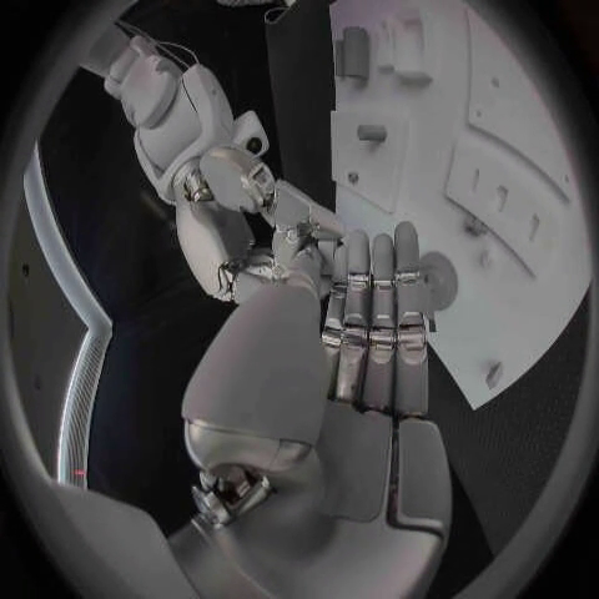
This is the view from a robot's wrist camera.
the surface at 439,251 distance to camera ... 6 in
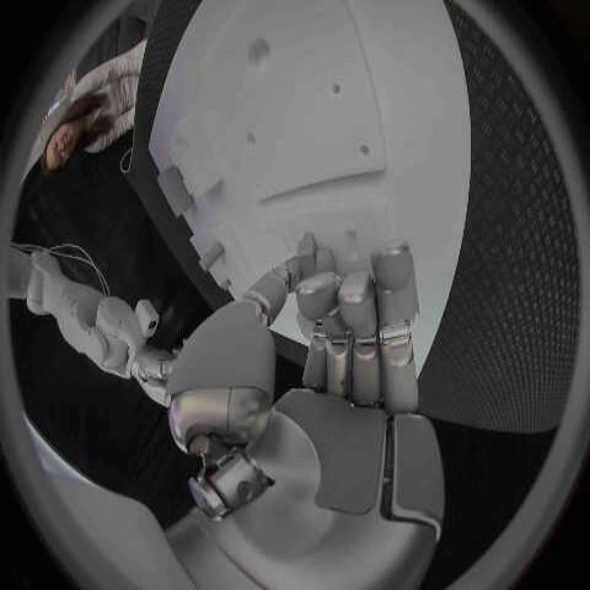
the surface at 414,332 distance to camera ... 6 in
